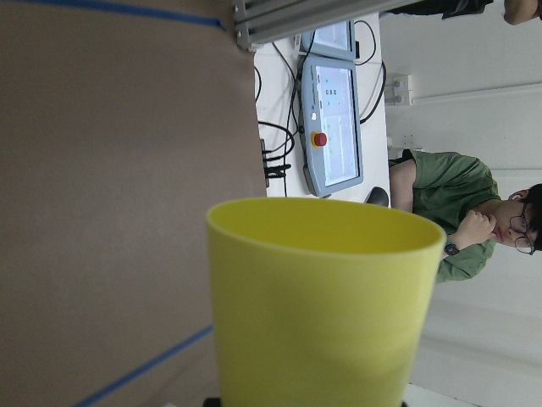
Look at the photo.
Given the spot at column 501, row 170 and the spot at column 229, row 181, return the one closer to the camera. Return JSON.
Answer: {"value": "spot at column 229, row 181"}
Could you figure out which of the spot at column 40, row 69 and the spot at column 519, row 198 is farther away? Return JSON.
Answer: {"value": "spot at column 519, row 198"}
Guess how far the spot at column 325, row 156 is from the lens. Measure in cm. Return JSON.
Answer: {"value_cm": 86.7}
Range to the spot at column 437, row 100? Measure in cm. Return JSON.
Answer: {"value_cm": 221.4}
Camera-to-spot at column 467, row 162 range? Measure in cm. Return JSON.
Answer: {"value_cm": 132.2}
